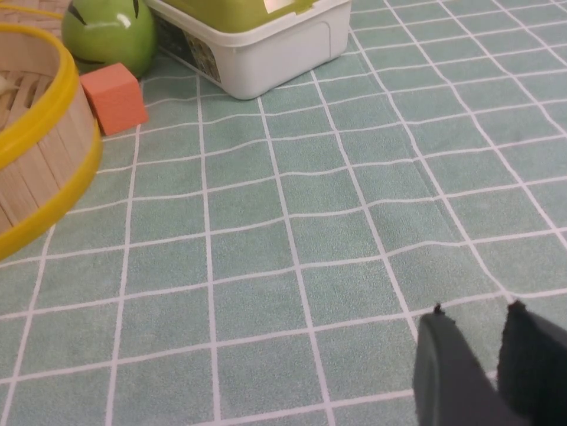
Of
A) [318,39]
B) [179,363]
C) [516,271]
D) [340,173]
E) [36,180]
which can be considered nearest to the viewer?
[179,363]

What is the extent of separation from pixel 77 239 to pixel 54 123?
0.072 metres

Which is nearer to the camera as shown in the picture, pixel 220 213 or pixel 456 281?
pixel 456 281

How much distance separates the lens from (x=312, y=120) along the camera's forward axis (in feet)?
1.331

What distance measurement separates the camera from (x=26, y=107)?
0.398 m

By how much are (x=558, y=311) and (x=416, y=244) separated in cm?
7.6

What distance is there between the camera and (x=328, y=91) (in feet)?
1.428

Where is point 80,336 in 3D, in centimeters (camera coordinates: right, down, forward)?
(-10.5, 6.4, 27.4)

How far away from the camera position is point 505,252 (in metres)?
0.294

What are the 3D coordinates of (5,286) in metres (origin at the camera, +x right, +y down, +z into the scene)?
(-0.161, 0.042, 0.305)

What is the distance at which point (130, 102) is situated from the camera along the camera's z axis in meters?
0.408

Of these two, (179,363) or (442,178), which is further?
(442,178)

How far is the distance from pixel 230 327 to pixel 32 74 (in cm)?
28.9

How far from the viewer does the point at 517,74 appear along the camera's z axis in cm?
42.8

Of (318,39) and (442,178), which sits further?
(318,39)

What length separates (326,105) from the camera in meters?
0.420

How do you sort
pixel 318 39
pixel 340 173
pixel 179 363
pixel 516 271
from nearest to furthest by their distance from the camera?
pixel 179 363 < pixel 516 271 < pixel 340 173 < pixel 318 39

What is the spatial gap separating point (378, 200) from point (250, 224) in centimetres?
8.0

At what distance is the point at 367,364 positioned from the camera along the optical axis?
9.83 inches

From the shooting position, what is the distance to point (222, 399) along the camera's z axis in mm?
242

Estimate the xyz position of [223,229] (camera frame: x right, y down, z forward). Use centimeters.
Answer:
(-3.7, 1.0, 32.6)

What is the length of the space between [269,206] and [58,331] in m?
0.141

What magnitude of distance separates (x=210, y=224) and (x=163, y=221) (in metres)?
0.031
